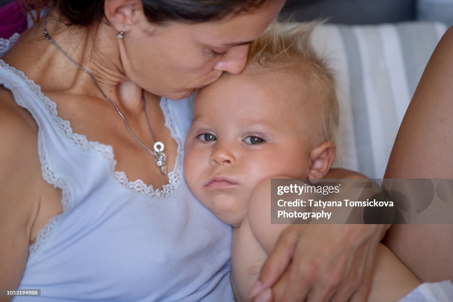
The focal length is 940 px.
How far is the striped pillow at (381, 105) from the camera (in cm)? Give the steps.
Opposite edges: (379, 24), (379, 178)
True span ≈ 19.1 cm
Span in pixels = 178 - 24 = 154 px
Distance from the camera = focal length * true span / span in pixels = 940 * 19.1 / 154 = 116.6 cm
